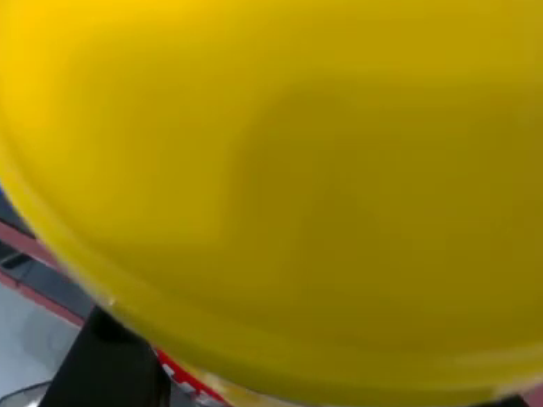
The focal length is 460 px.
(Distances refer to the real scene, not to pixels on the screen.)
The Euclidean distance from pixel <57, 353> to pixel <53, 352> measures 1.2 cm.
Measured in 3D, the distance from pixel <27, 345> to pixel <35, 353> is 3.4 cm.
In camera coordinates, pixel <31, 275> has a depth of 114.4 cm.
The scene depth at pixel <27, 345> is 113.8 cm.
